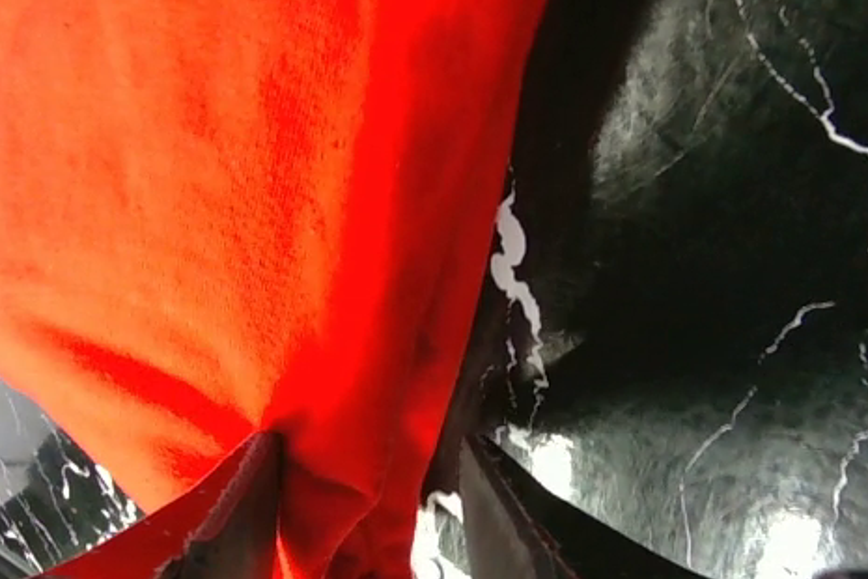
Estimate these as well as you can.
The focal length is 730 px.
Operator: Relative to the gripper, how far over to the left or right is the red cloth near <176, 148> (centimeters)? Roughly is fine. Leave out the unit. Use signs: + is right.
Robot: -3
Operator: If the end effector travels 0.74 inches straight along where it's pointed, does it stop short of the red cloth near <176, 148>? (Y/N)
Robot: Y
